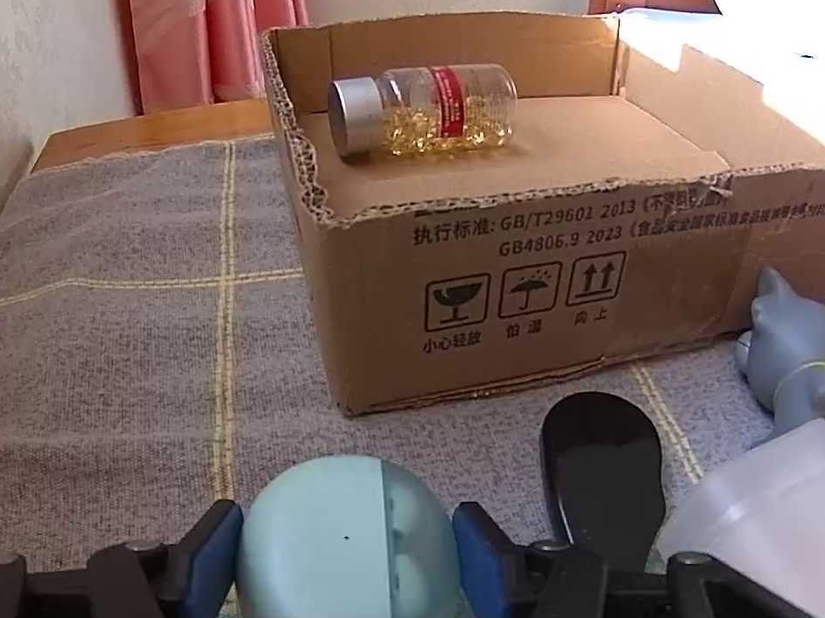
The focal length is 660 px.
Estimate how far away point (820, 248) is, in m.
0.213
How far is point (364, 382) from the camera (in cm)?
20.9
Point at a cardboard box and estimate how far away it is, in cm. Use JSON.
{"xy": [585, 290], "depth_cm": 20.2}
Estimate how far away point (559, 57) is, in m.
0.393
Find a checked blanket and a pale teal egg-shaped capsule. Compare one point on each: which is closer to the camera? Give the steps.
Checked blanket: at (77, 316), depth ≈ 25.9 cm
Pale teal egg-shaped capsule: at (349, 565), depth ≈ 12.2 cm
Compare the depths: 12.2 < 25.9
Closer: pale teal egg-shaped capsule
